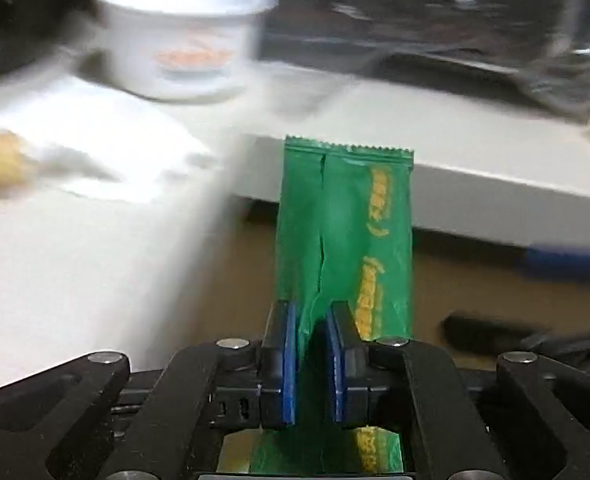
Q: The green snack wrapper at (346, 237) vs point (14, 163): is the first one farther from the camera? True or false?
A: false
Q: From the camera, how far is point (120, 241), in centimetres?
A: 29.0 cm
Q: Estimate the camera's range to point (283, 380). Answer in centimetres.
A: 10.6 cm
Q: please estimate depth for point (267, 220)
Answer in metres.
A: 0.456 m
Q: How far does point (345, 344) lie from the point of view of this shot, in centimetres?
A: 11.8 cm
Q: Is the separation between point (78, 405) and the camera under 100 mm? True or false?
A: true
